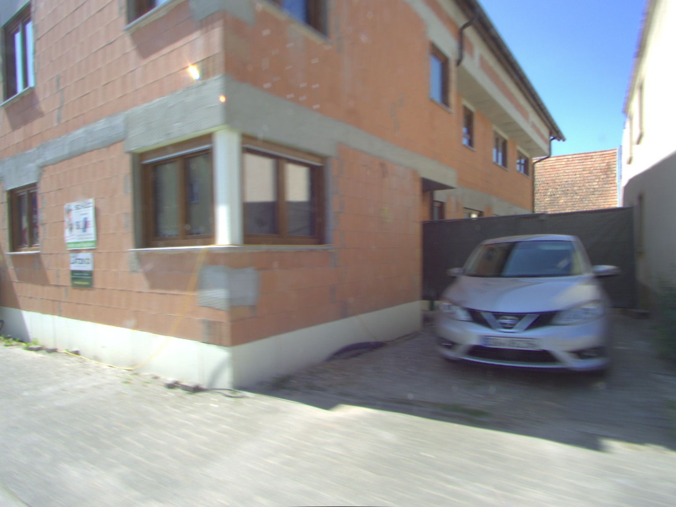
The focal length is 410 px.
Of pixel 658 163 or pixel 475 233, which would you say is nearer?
pixel 658 163

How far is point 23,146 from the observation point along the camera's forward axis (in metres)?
7.60

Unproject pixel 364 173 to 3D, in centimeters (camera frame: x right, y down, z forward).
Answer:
(42, -122, 657)

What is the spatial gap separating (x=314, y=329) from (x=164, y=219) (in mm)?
2470

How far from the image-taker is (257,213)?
1056 centimetres

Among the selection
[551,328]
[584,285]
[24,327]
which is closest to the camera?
[551,328]

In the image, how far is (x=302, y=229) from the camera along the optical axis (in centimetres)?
1175

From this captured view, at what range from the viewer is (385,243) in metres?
7.11

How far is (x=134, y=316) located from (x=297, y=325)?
2190 mm

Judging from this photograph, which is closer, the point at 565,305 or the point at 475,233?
the point at 565,305

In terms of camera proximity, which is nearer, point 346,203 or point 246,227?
point 246,227

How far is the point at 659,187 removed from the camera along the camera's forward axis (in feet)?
23.3

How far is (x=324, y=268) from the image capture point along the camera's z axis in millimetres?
5735

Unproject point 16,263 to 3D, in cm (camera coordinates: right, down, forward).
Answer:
(-615, 18, 793)

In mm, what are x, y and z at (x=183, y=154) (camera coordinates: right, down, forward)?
(-1850, -1134, 4998)

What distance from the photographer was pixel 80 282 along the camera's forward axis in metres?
6.34

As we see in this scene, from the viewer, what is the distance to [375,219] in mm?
6828

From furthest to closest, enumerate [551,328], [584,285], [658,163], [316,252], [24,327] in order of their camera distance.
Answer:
[24,327] > [658,163] > [316,252] > [584,285] > [551,328]

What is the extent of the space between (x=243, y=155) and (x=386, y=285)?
3465 millimetres

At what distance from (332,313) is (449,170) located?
5.25 metres

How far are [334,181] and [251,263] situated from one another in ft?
6.29

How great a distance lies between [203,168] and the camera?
4.97m

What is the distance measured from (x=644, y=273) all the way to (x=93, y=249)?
35.2 feet
